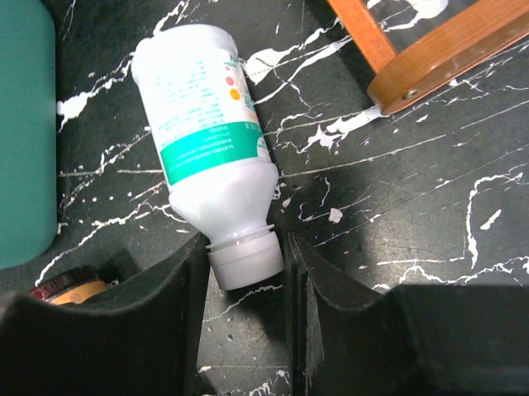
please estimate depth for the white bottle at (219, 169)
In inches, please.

4.5 in, roughly.

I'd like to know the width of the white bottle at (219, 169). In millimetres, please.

Maybe 40 mm.

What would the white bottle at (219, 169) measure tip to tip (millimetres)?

Probably 99 mm.

